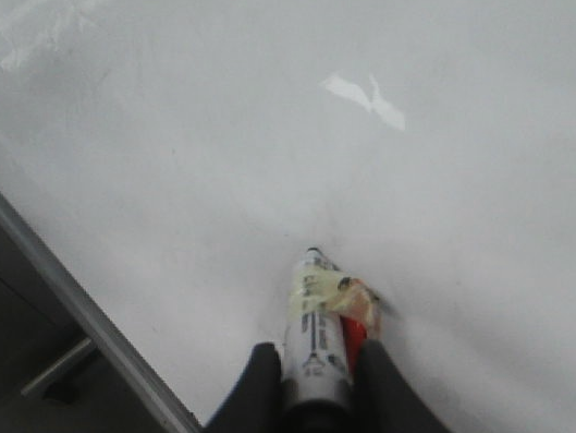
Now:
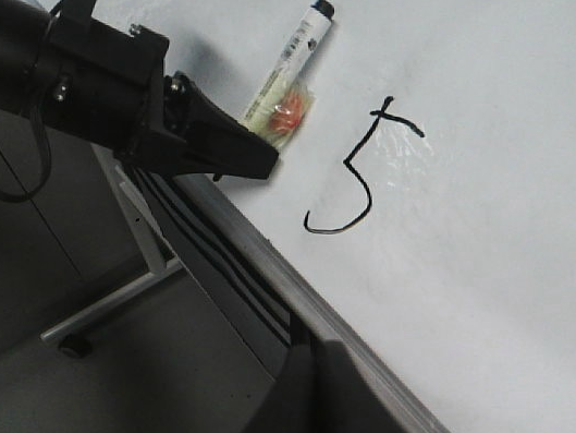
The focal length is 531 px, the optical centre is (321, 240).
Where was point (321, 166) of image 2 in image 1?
[243, 326]
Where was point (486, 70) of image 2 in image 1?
[436, 225]
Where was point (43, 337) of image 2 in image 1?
[23, 392]
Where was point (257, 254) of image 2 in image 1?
out of view
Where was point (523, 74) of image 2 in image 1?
[489, 238]
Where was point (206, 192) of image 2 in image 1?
[114, 342]
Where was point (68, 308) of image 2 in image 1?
[45, 357]
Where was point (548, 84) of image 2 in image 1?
[527, 257]
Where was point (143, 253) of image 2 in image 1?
hidden
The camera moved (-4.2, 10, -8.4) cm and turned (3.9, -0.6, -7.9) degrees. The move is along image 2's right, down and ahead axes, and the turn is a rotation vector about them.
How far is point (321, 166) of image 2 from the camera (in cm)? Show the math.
Same point in image 1: (243, 326)
Lens distortion: small
With the camera's turn undone = (243, 326) rotated by (-3.9, 0.6, 7.9) degrees = (234, 352)
Parallax in y = 352 - 166 = 186 px
Pixels from centre = 352 - 240 = 112 px
Depth = (focal length × move down - pixels from centre × move ahead) / parallax = (531 × 10 - 112 × (-8.4)) / 186 = (5310 - (-940.8)) / 186 = 6250.8 / 186 = 33.6 cm
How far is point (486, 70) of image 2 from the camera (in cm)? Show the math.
Same point in image 1: (436, 225)
Lens distortion: small
With the camera's turn undone = (436, 225) rotated by (-3.9, 0.6, 7.9) degrees = (440, 277)
Parallax in y = 277 - 70 = 207 px
Pixels from centre = 277 - 240 = 37 px
Depth = (focal length × move down - pixels from centre × move ahead) / parallax = (531 × 10 - 37 × (-8.4)) / 207 = (5310 - (-310.8)) / 207 = 5620.8 / 207 = 27.2 cm
